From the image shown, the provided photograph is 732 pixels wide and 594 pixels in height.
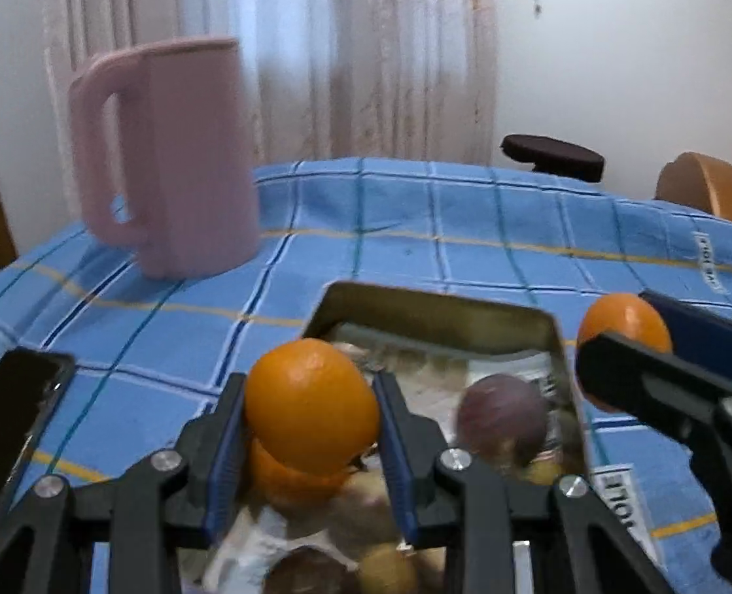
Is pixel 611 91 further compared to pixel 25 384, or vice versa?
pixel 611 91

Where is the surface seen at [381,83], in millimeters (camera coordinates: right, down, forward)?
(81, -809, 1370)

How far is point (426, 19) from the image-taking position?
151.4 cm

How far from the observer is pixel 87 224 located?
0.252 metres

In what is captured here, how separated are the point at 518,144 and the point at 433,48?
0.662 meters

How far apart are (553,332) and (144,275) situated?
0.345 meters

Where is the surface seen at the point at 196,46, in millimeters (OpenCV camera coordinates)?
(-127, -198, 248)

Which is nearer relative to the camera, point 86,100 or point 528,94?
point 86,100

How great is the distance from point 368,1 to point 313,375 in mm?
1525

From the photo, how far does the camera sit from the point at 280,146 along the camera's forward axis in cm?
119.5

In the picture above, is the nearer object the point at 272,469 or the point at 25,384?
the point at 272,469

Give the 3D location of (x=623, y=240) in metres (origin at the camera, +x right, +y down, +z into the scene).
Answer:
(0.310, -0.063, 0.403)

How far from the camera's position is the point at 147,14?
647 millimetres

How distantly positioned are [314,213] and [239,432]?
362 millimetres

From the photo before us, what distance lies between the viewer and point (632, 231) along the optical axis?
40.1 cm

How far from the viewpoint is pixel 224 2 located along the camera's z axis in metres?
0.777

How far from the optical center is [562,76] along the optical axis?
80.01 inches

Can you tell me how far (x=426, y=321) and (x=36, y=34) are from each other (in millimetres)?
885

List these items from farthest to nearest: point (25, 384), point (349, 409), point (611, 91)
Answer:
1. point (611, 91)
2. point (25, 384)
3. point (349, 409)

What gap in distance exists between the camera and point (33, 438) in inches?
6.49

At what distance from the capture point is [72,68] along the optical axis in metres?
0.548

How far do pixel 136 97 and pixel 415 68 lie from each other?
161.6 cm

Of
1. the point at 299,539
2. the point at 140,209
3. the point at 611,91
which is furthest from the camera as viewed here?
the point at 611,91
